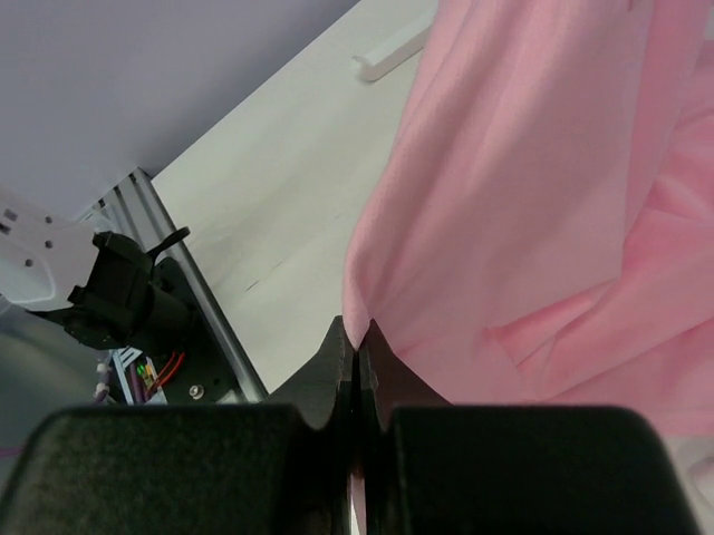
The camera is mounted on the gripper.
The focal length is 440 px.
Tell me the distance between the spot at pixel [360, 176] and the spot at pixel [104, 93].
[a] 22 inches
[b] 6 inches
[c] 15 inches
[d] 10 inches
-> [c]
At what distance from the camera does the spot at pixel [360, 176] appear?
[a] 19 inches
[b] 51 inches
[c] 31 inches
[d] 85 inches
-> [a]
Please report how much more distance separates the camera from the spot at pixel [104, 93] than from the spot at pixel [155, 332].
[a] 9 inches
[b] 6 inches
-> [b]
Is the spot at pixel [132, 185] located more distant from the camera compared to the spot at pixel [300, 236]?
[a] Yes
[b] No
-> [a]
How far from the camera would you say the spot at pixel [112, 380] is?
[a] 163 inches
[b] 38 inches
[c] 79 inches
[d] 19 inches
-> [d]
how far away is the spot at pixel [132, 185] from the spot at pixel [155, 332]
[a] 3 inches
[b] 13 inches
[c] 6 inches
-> [b]
